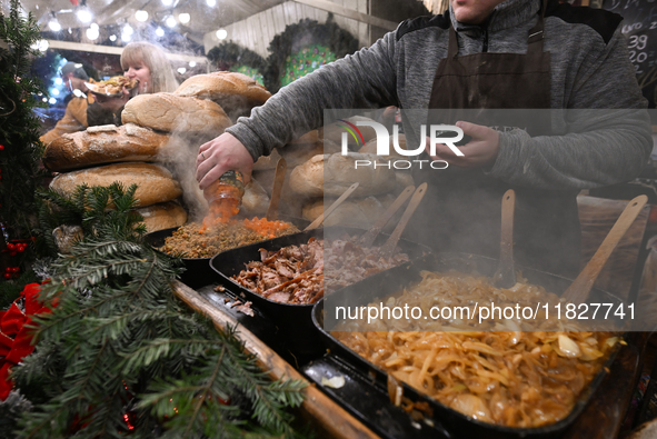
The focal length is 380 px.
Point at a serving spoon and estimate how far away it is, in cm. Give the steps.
Position in the image: (604, 252)
Edge pixels: (569, 301), (643, 196)
Apparent size = sqrt((643 - 569)^2 + (301 - 196)^2) = 128 px
Real size ≈ 24.7 cm
Distance from the camera = focal length * real size / apparent size = 380 * 24.7 / 128 = 73.3 cm
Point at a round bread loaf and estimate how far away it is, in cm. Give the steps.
Position in the image: (126, 176)
Edge pixels: (53, 178), (179, 185)
Apparent size = sqrt((179 - 53)^2 + (185 - 178)^2) = 126 px
Real size ≈ 42.3 cm
Distance from the camera = focal length * real size / apparent size = 380 * 42.3 / 126 = 127.6 cm
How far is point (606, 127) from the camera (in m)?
0.940
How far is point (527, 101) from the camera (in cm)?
97.7
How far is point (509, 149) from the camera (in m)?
0.867
